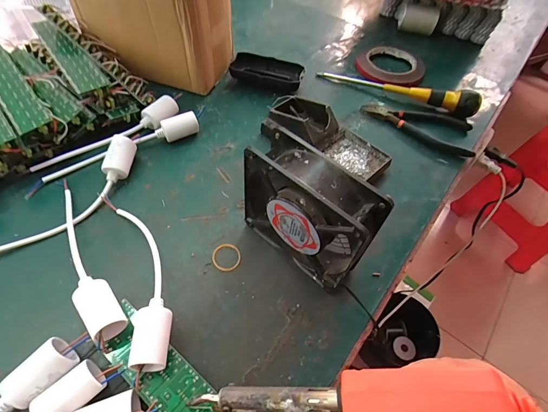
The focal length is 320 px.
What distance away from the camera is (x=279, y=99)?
45.4 centimetres

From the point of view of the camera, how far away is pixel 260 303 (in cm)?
30.9

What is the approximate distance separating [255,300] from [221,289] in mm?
34

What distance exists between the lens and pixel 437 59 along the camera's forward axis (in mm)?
593

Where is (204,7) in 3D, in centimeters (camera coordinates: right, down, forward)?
(-8.6, -24.6, 40.0)

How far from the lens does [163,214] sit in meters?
0.36

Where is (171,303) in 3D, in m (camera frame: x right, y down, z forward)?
(-0.097, 0.092, 0.304)

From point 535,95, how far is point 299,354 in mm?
1935

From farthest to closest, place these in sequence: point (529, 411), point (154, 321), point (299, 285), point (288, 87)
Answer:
1. point (288, 87)
2. point (299, 285)
3. point (154, 321)
4. point (529, 411)

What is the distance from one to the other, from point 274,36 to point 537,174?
1.14 meters

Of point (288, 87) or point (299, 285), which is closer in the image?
point (299, 285)

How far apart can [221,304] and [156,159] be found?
0.20 metres

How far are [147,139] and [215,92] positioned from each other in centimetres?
13.8

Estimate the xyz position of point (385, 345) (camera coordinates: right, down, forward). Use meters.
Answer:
(0.331, 0.411, 0.955)

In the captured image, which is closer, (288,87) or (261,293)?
(261,293)

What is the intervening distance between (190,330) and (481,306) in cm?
134.5

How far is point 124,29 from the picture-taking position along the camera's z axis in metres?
0.42

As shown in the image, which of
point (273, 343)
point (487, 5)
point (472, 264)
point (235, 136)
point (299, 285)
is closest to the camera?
point (273, 343)

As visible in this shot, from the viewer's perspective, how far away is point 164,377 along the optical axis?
0.25 m

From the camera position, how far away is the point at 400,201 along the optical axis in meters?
0.39

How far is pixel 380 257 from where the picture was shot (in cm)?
34.3

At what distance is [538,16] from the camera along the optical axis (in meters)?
0.69

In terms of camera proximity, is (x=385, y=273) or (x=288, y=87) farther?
(x=288, y=87)
